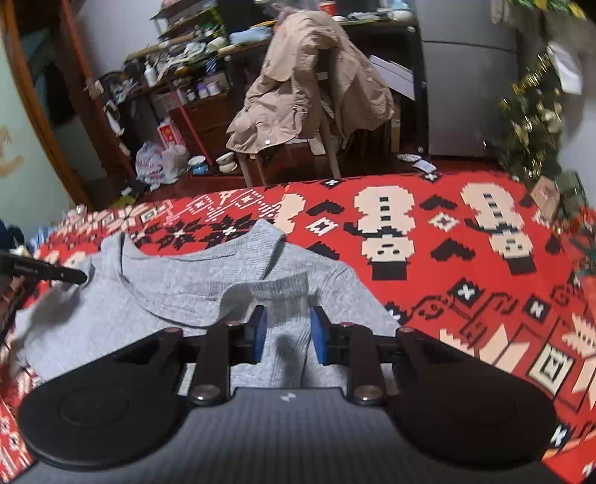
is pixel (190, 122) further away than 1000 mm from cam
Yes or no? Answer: Yes.
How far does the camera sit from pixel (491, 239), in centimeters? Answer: 21 cm.
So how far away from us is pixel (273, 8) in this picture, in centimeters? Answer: 105 cm.
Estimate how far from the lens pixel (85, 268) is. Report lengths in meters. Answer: 0.34 m.
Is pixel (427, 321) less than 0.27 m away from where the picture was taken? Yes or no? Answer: Yes.
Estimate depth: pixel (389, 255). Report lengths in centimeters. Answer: 24 cm.
